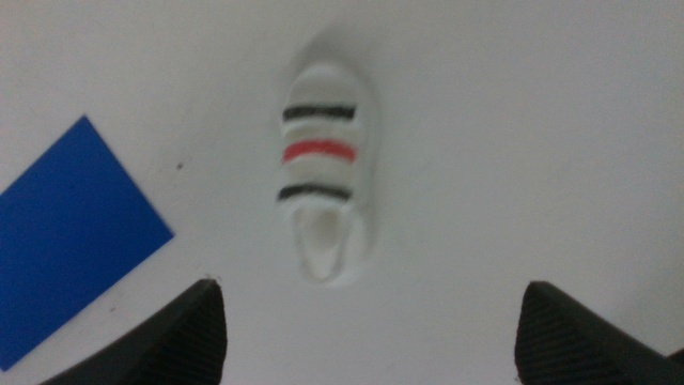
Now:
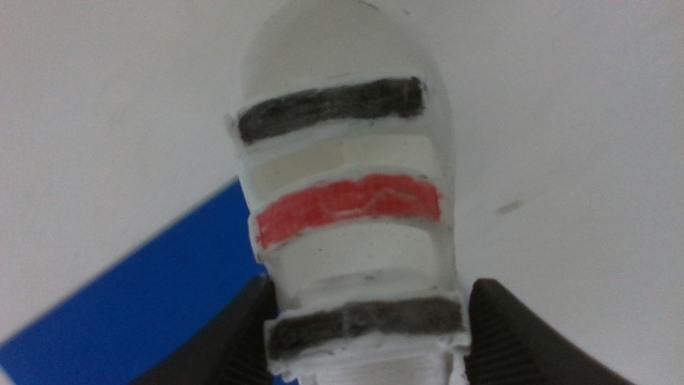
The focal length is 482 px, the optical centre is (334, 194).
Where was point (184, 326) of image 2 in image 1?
[20, 239]
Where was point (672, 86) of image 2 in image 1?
[244, 99]
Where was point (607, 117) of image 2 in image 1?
[215, 116]
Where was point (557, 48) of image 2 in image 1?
[188, 80]
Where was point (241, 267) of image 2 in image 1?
[45, 204]
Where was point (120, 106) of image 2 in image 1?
out of view
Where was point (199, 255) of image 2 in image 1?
[25, 198]
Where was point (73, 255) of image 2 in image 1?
out of view
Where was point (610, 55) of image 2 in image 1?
[213, 83]
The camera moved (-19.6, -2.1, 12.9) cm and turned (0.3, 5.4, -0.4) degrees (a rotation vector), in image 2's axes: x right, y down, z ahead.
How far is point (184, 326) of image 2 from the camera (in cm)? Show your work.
In image 1: (20, 239)
Lens distortion: small
Corrected for the turn = (20, 239) rotated by (-0.3, -5.4, 0.4) degrees = (-50, 242)
Disparity in x = -50 − 184 = -234 px
Pixels from centre = -50 − 334 = -384 px
Depth = (focal length × move right − pixels from centre × move ahead) / disparity = (482 × (-19.6) − (-384) × 12.9) / (-234) = (-9447.2 − (-4953.6)) / (-234) = -4493.6 / (-234) = 19.2 cm
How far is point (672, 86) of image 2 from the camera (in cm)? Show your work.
In image 1: (244, 99)
Lens distortion: small
Corrected for the turn = (244, 99) rotated by (-0.3, -5.4, 0.4) degrees = (197, 99)
Disparity in x = 197 − 672 = -475 px
Pixels from centre = 197 − 334 = -137 px
Depth = (focal length × move right − pixels from centre × move ahead) / disparity = (482 × (-19.6) − (-137) × 12.9) / (-475) = (-9447.2 − (-1767.3)) / (-475) = -7679.9 / (-475) = 16.2 cm
